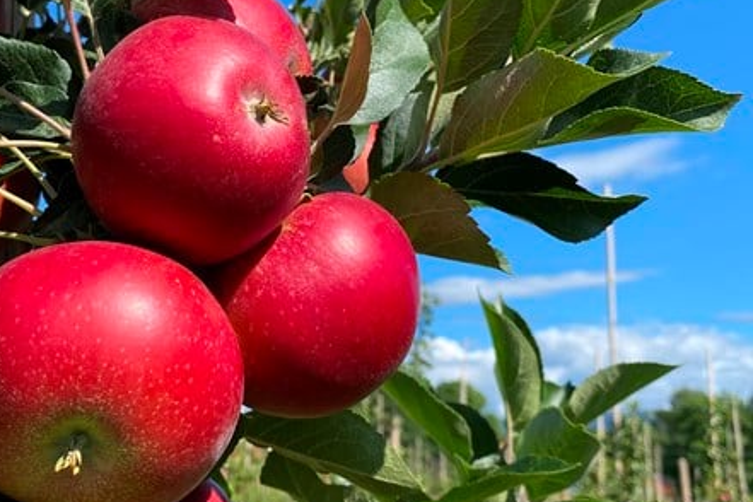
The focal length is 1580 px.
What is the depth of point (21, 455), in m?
0.41
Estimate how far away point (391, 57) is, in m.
0.49
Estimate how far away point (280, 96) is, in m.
0.43
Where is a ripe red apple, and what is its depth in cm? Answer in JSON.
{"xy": [91, 381], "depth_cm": 40.4}
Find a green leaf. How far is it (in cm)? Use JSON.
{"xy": [538, 195], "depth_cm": 53.0}
